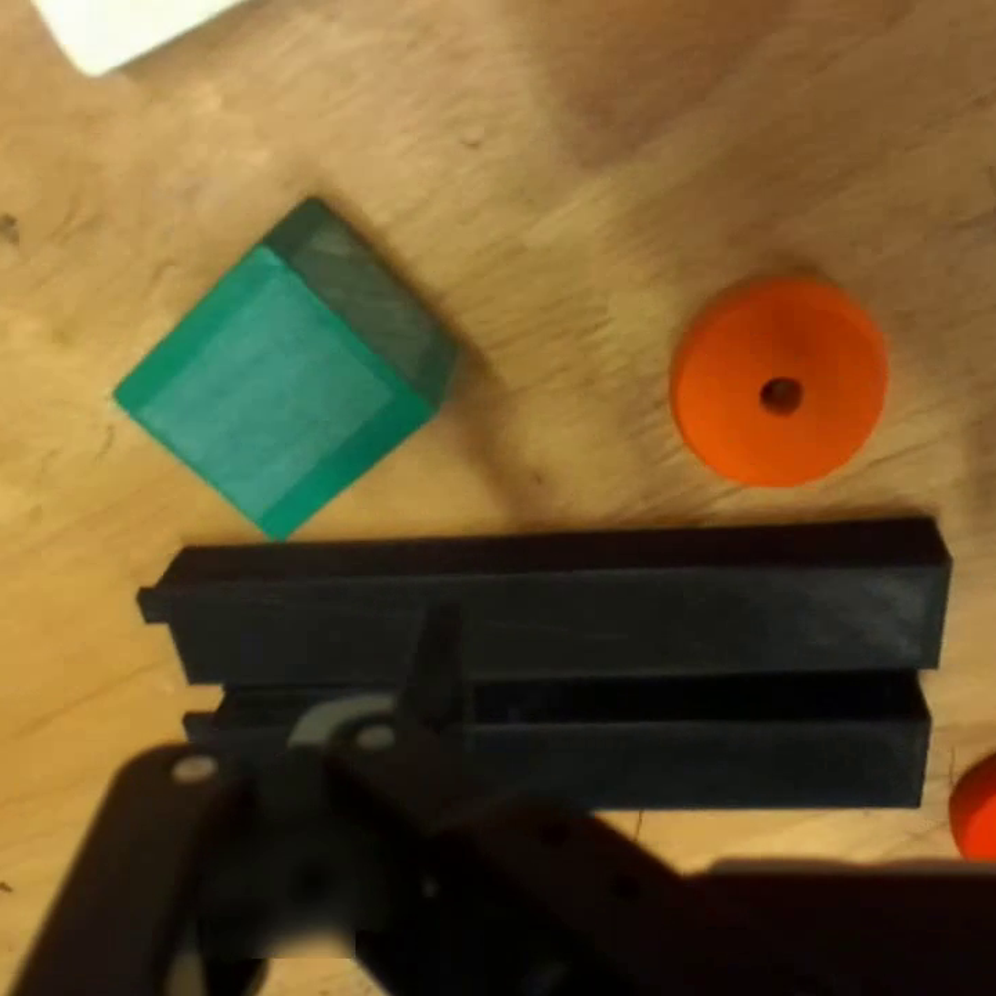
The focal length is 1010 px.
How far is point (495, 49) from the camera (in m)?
0.154
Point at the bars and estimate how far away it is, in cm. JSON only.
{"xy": [703, 616], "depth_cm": 18.6}
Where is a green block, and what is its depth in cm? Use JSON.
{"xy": [288, 374], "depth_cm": 15.4}
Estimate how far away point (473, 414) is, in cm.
18.5
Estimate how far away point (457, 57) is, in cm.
15.5
